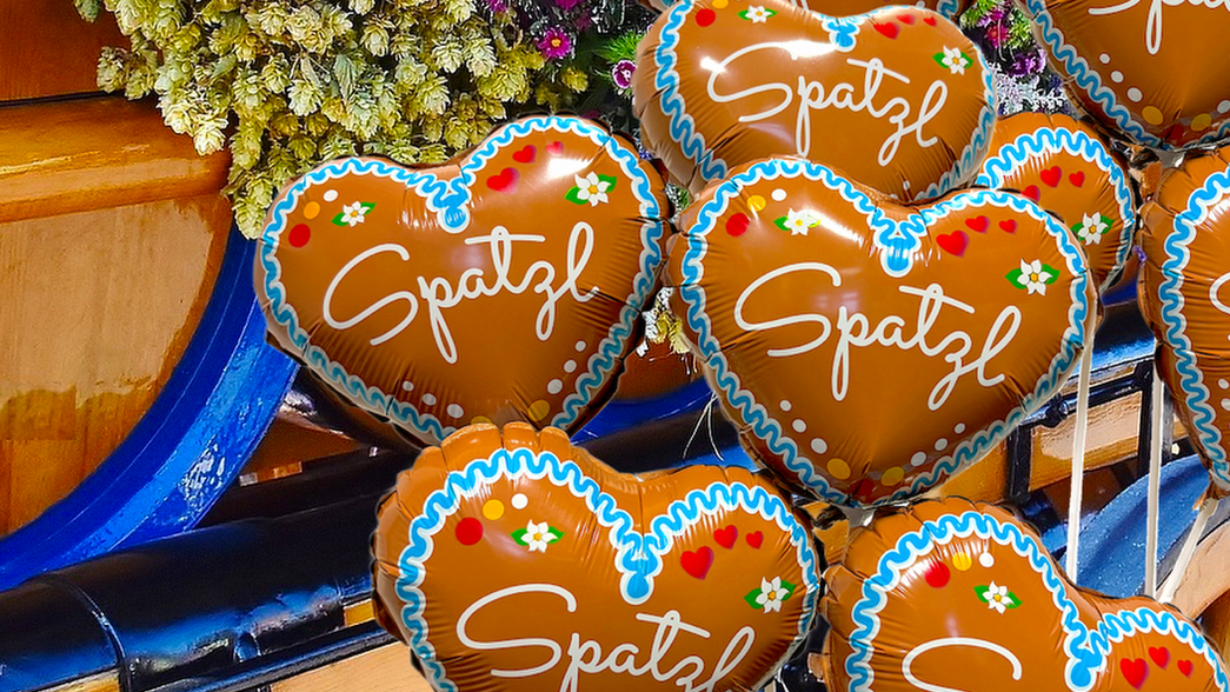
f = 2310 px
1. What's the depth of the heart-shaped foil balloon at 589,601 in this frame?
About 1.91 m.
2. Is it pixel 890,307 or pixel 565,20 that's closer to the camera?
Pixel 890,307.
3. What distance is pixel 620,497 from the camera at?
About 1.94 m.
4. Could you estimate how far pixel 219,174 is from the camera?
About 2.42 m.
5. Estimate how far pixel 890,307 lies from the heart-shaped foil balloon at 589,601 in the physical scene.
About 0.35 m.
6. Distance from pixel 620,497 to pixel 219,174?
About 0.72 m.
